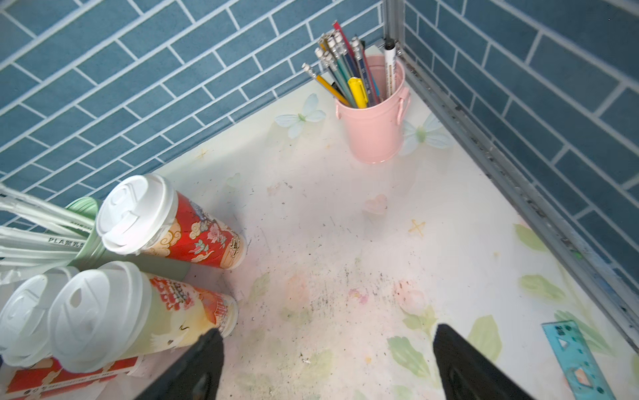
Give the horizontal offset in the image from the fingertips to the cream-yellow cup at x=137, y=312. Use centimeters. A rough figure will do. Return JSON. Positive means right.
=> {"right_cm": -17}
Give the horizontal offset in the image from the fingertips to the teal ruler at x=577, y=359. Use centimeters. A rough figure will do. Return JSON. Use signs: + is right.
=> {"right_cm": 26}
Looking down the gripper's axis, how far ahead of the tips is the cream-yellow cup at x=137, y=312? Use centimeters. A rough figure will do. Return JSON.
=> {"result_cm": 8}
how far do the fingers have to go forward to get to the teal ruler at x=577, y=359
Use centimeters. A rough figure will do. Return JSON.
=> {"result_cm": 8}
